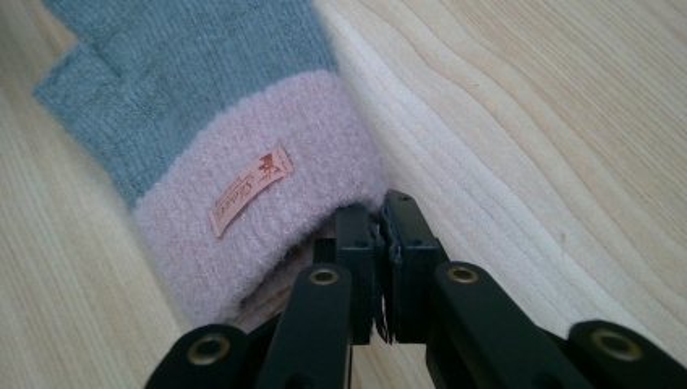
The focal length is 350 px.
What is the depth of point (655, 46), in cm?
16.8
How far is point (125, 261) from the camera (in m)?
0.142
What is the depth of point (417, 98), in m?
0.161
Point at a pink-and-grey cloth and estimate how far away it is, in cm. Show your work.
Location: (192, 85)
Endpoints: (117, 186), (328, 41)
Apparent size = sqrt((328 - 117)**2 + (186 - 41)**2) = 256 px
Actual size ~ 9.6 cm
Distance = focal length * actual size / apparent size = 350 * 9.6 / 256 = 13.1 cm
